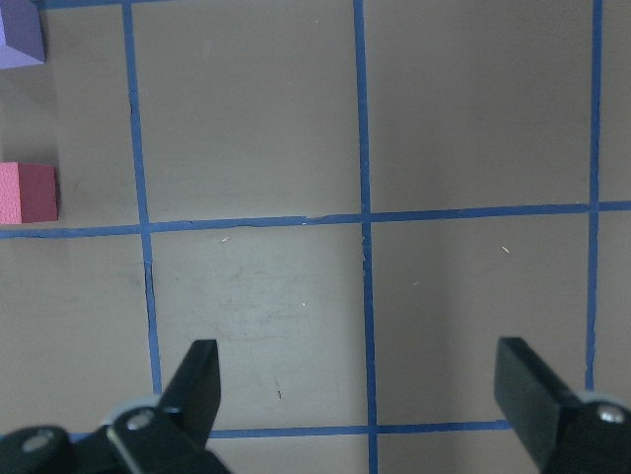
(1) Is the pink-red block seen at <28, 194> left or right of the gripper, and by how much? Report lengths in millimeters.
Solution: left 313 mm
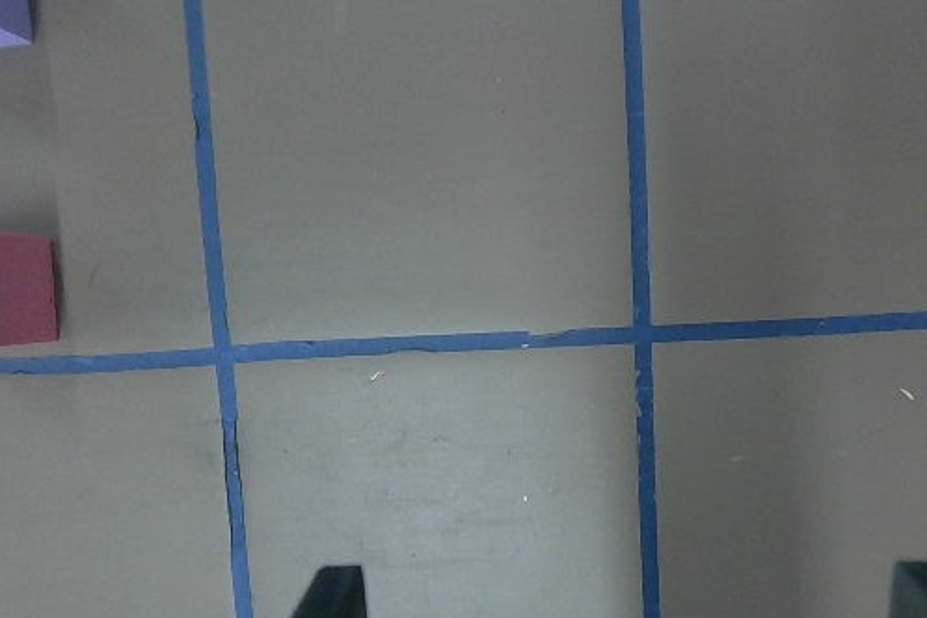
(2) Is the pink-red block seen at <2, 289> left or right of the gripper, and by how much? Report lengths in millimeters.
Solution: left 315 mm
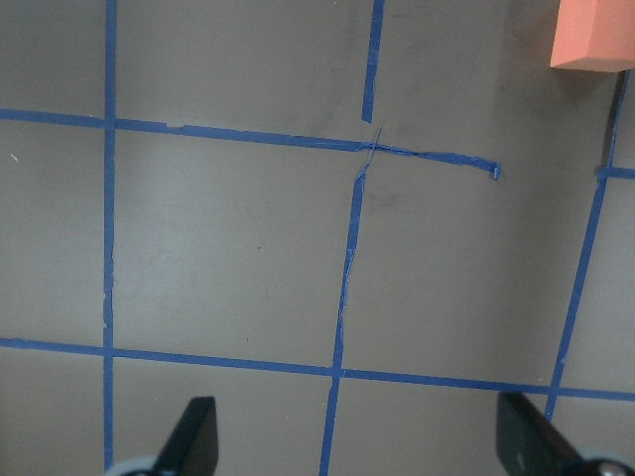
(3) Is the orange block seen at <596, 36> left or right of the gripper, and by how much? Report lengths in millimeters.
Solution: right 211 mm
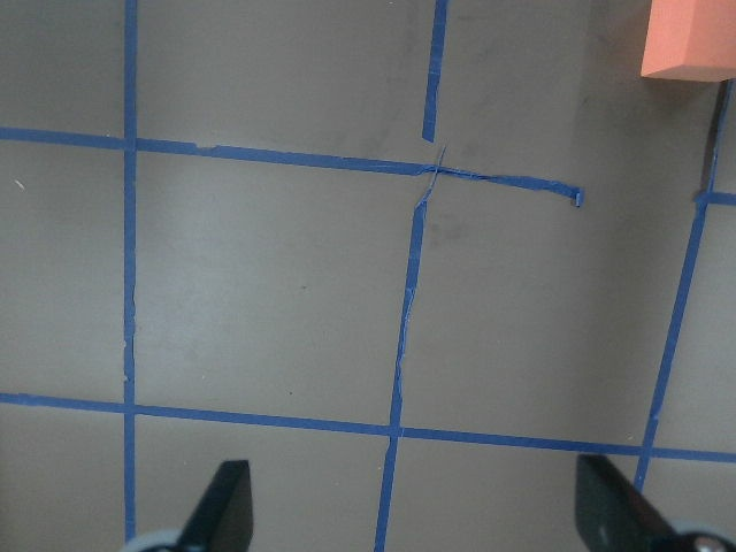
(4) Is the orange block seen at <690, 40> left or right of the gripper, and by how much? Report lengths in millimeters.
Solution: right 210 mm
